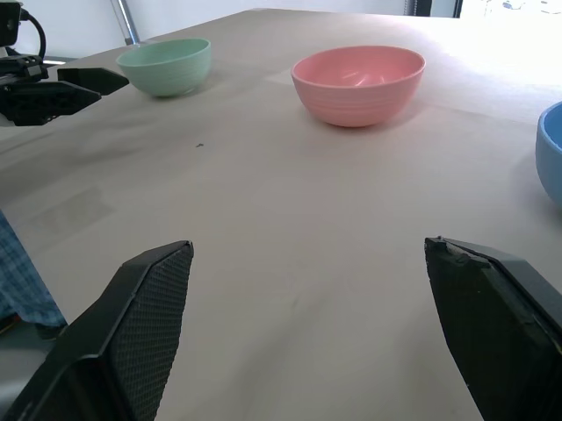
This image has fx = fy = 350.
[request] How much more depth does point (443, 146) have than point (29, 251), in cm? Round it.
[reply] 4
[request] how far behind point (529, 224), depth-wise, is point (59, 148), in cm? Round it.
[reply] 17
[request] Estimate how far point (59, 148) lies from point (443, 146) in the physical scene. Give it in cm. Round it.
[reply] 40
[request] point (283, 297) vs point (473, 248), which is further away
[reply] point (283, 297)
[request] what is distance of point (135, 390) to the camera
Give it in cm. Round it.
[reply] 6
